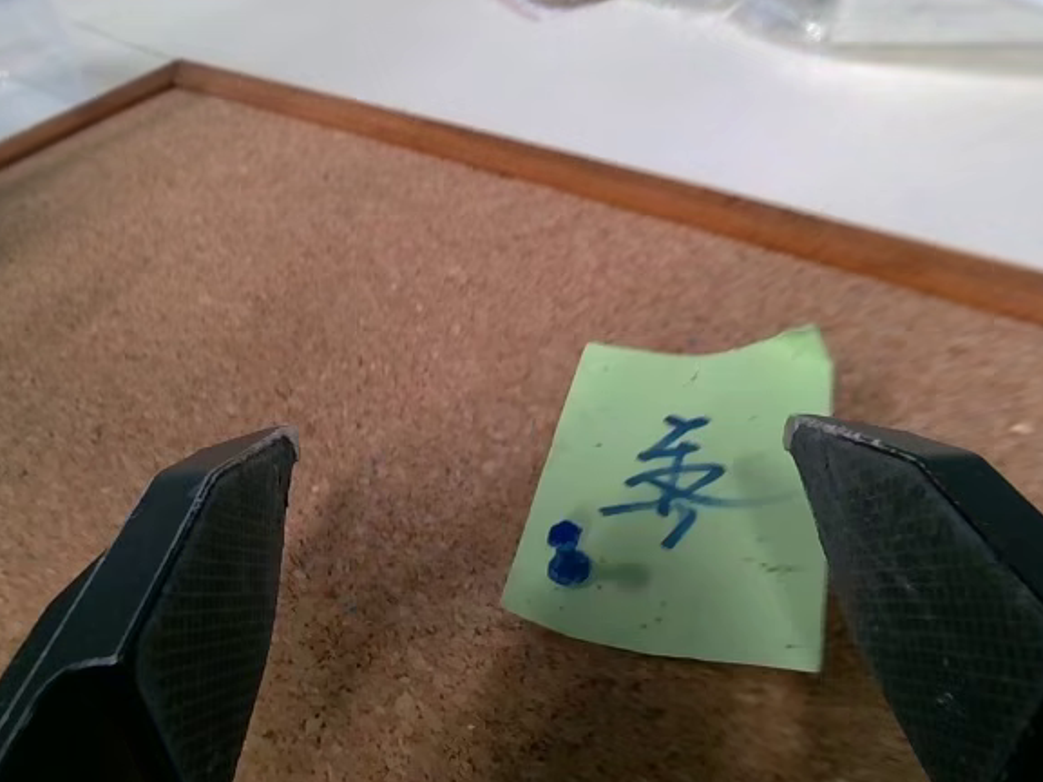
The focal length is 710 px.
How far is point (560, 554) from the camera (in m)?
0.125
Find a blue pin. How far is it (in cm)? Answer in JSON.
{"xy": [571, 563], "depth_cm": 12.4}
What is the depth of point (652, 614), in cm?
11.7
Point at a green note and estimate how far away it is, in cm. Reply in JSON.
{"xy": [736, 594], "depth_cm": 11.8}
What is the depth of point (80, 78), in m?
0.354
